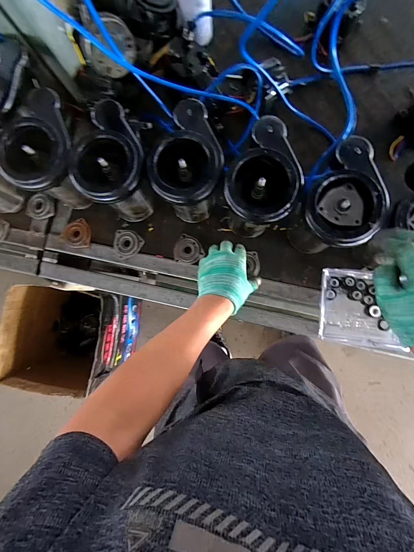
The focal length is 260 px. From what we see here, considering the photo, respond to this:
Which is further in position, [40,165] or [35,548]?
[40,165]

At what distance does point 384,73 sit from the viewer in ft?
1.902

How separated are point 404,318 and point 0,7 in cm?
73.9

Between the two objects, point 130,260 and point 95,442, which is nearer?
point 95,442

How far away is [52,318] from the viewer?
1.180 metres

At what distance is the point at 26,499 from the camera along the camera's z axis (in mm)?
219

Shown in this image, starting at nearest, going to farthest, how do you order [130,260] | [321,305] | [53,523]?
[53,523] < [321,305] < [130,260]

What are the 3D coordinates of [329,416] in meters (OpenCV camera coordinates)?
(0.153, 0.175, 0.329)

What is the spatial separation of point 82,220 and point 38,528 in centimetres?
55.1

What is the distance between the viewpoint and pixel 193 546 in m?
0.173

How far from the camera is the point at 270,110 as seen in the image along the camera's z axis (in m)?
0.550

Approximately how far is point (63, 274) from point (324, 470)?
1.960ft

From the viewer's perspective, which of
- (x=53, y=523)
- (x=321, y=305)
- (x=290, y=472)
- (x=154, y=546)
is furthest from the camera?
(x=321, y=305)

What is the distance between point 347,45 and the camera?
58.7 centimetres

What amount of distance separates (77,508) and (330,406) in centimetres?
40.4

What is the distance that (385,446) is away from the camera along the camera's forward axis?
123.6cm

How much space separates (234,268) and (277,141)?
0.724 ft

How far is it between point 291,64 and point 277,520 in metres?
0.804

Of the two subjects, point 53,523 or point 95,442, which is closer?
point 53,523

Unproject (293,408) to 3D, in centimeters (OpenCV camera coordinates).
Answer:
(11.1, 16.9, 33.9)

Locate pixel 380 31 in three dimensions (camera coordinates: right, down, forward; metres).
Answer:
(0.388, -0.547, 0.590)

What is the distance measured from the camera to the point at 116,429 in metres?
0.303

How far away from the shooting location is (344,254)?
57.0 cm
